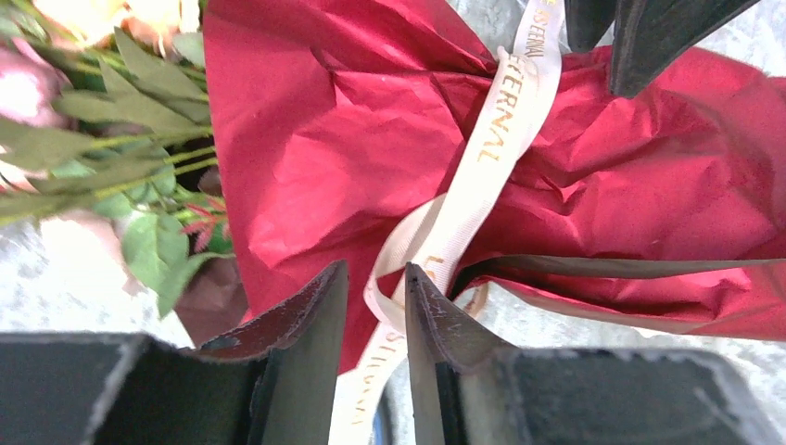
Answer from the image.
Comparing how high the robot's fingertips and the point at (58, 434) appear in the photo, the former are higher.
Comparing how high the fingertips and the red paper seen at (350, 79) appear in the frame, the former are lower.
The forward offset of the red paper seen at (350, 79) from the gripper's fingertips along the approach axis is 9 centimeters.
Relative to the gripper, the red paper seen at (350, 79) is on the left.
